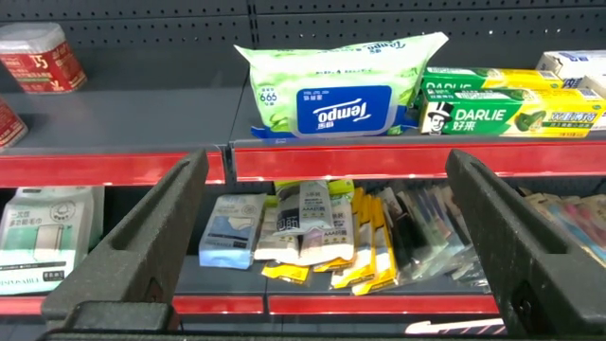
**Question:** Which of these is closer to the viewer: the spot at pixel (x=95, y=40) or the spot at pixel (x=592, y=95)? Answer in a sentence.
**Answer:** The nearer one is the spot at pixel (x=592, y=95).

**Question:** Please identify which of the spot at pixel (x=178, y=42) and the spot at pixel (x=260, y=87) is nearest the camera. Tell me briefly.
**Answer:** The spot at pixel (x=260, y=87), I think.

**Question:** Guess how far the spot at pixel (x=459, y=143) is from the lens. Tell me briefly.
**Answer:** About 34.8 centimetres.

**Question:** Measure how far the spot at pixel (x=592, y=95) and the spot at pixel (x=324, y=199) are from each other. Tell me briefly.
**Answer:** 49.6 centimetres or so.

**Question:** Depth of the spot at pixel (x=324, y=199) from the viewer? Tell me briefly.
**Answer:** Roughly 73.0 centimetres from the viewpoint.

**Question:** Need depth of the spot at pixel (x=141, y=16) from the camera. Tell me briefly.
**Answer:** Looks like 55.6 centimetres.

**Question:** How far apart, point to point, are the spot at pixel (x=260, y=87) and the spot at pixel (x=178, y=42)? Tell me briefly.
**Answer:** About 38.4 centimetres.

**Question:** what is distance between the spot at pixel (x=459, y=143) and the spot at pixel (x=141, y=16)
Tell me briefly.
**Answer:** Somewhere around 56.4 centimetres.

